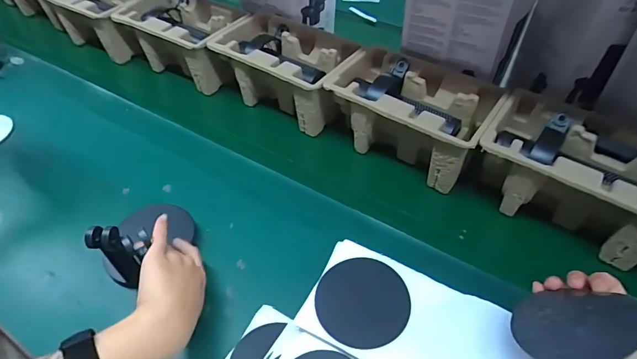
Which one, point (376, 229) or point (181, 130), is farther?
point (181, 130)

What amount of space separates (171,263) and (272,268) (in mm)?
128

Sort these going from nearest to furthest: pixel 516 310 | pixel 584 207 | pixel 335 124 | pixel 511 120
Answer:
1. pixel 516 310
2. pixel 584 207
3. pixel 511 120
4. pixel 335 124

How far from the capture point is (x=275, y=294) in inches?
17.81

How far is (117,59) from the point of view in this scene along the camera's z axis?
0.799 m

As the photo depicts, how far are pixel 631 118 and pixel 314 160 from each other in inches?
18.12

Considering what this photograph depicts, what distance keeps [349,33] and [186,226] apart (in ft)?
2.179

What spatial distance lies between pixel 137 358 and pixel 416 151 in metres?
0.435

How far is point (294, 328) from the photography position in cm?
41.3

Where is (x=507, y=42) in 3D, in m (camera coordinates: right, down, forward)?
(0.279, -0.202, 0.583)

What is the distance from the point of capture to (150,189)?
57.4 cm

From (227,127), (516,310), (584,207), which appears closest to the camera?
(516,310)

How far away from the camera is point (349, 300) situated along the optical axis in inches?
15.74

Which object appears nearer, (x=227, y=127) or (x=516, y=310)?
(x=516, y=310)

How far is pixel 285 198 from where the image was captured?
21.22 inches

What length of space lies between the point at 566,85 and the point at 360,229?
1.273ft

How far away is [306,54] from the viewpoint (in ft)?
2.243

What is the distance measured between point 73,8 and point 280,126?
471 mm

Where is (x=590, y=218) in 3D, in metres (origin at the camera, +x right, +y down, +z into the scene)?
(0.335, 0.048, 0.485)

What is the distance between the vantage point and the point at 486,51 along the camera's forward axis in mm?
579

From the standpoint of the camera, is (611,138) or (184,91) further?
(184,91)

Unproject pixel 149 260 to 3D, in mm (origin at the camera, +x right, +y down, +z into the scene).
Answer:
(-161, 77, 374)

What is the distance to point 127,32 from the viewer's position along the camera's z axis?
2.404 feet
